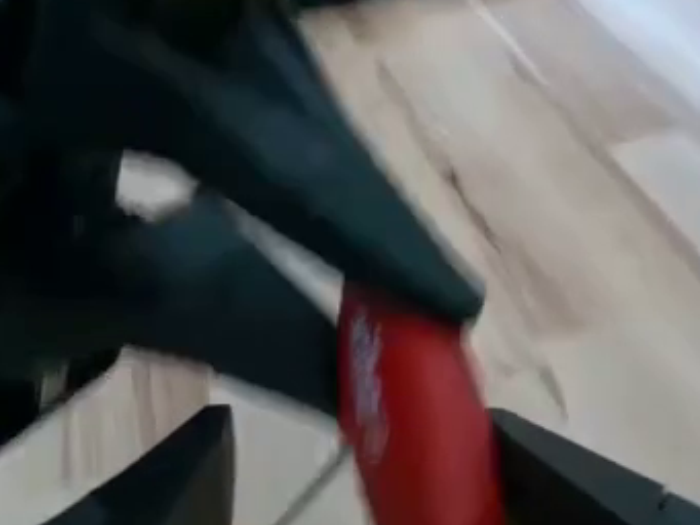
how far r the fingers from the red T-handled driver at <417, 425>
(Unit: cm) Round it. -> 2 cm
